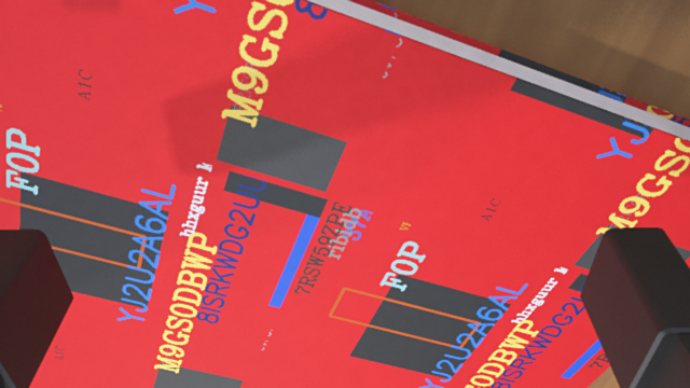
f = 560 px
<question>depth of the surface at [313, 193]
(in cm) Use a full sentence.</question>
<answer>The z-distance from the camera to the surface at [313, 193] is 13.2 centimeters.</answer>
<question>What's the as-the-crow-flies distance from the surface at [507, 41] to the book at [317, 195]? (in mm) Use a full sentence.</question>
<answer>The distance separating the surface at [507, 41] and the book at [317, 195] is roughly 56 millimeters.</answer>
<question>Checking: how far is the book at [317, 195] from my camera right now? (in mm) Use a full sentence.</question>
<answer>The depth of the book at [317, 195] is 133 millimeters.</answer>
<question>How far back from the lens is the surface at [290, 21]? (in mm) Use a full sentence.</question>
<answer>The surface at [290, 21] has a depth from the camera of 107 millimeters.</answer>
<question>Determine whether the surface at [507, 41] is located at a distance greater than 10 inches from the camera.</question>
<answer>No</answer>
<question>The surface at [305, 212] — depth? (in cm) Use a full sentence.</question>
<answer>The surface at [305, 212] has a depth from the camera of 13.6 centimeters.</answer>
